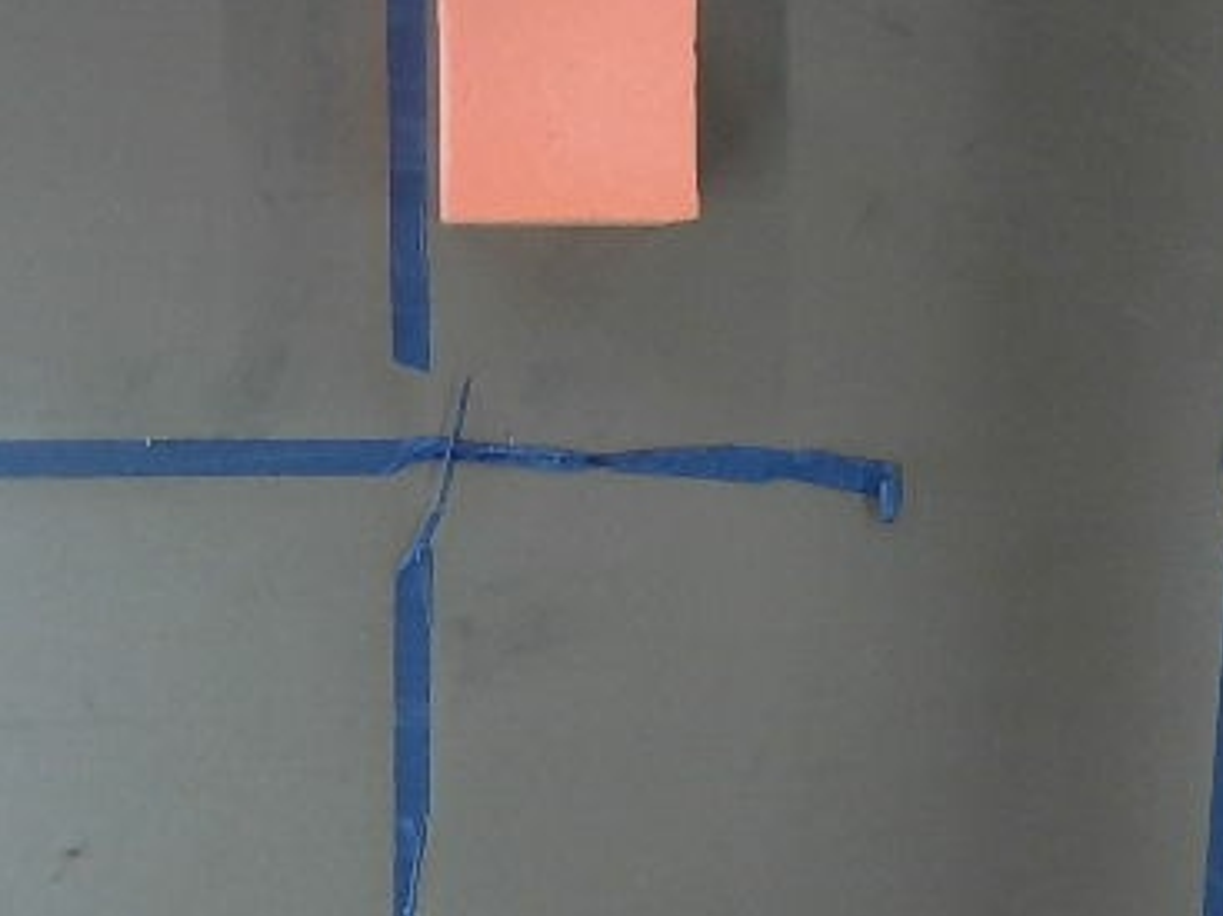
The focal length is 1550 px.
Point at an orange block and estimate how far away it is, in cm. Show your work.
Position in the image: (568, 31)
Edge pixels: (441, 81), (694, 81)
Apparent span = 694 − 441 = 253 px
Real span ≈ 5.6 cm
Distance from the camera = focal length × real span / apparent span = 1550 × 5.6 / 253 = 34.3 cm
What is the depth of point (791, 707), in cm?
43.2
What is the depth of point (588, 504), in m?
0.418
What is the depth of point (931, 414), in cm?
42.3
